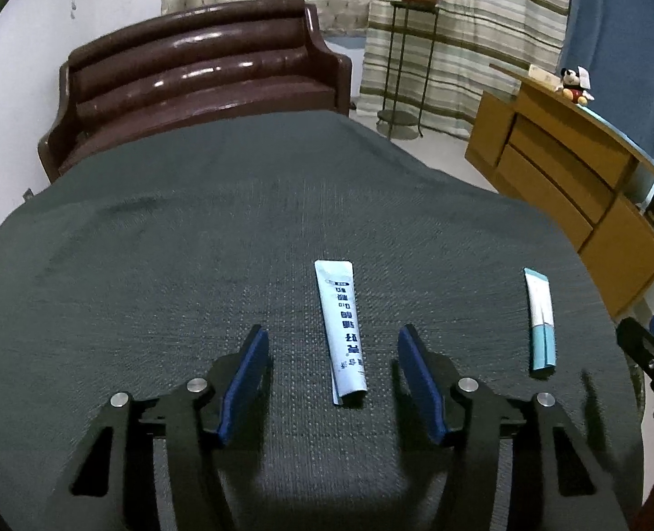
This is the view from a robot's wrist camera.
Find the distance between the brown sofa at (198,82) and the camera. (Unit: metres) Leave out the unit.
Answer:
1.308
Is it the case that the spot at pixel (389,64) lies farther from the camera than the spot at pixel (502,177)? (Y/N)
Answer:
Y.
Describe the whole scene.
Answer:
Two gripper fingers reach over a dark surface where a couple of slim, pale items are lying. Behind it are a shiny brown sofa, a thin dark stand and striped curtains. A wooden desk with a small toy figure on top is off to the right.
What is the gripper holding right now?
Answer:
Nothing, it's empty.
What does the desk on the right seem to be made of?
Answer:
It seems to be made of wood, or something with a wood-like finish.
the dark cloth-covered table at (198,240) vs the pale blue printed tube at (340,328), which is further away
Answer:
dark cloth-covered table
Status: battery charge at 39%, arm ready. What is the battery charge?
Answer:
39%
